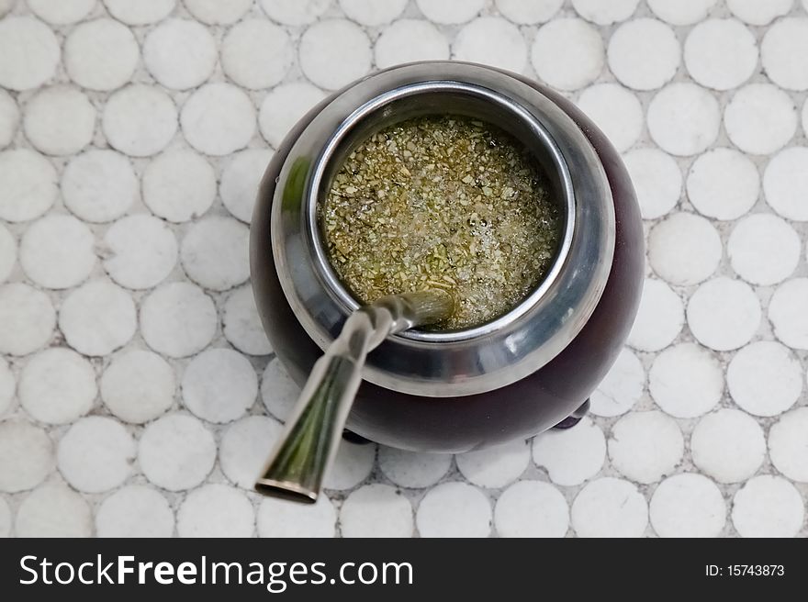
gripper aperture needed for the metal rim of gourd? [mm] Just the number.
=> 63
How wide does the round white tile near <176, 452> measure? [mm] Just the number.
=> 25
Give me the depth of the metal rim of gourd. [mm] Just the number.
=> 311
